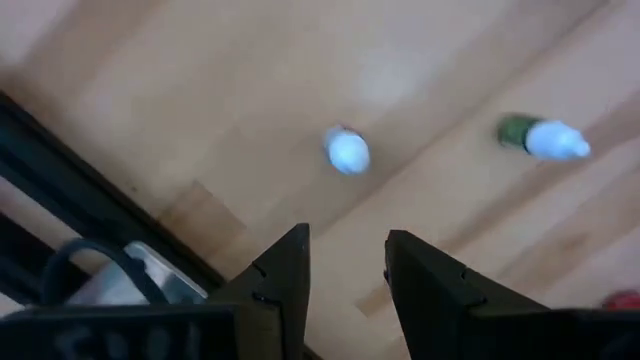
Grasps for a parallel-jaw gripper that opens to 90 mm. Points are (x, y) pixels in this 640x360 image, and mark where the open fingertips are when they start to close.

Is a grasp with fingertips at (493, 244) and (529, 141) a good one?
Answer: No

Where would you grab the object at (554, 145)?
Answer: [[502, 182], [557, 85]]

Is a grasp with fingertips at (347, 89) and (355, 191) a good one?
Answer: Yes

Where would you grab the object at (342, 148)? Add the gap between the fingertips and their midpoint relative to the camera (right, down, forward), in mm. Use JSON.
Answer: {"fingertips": [[311, 169], [371, 120]], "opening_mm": 38, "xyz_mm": [9, -19, 162]}

